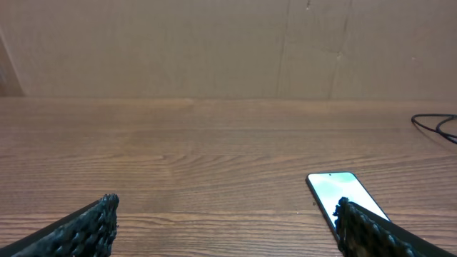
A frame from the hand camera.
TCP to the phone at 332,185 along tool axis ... 19.4cm
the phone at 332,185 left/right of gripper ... Right
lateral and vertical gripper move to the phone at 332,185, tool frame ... Right 15.0cm, then down 14.9cm
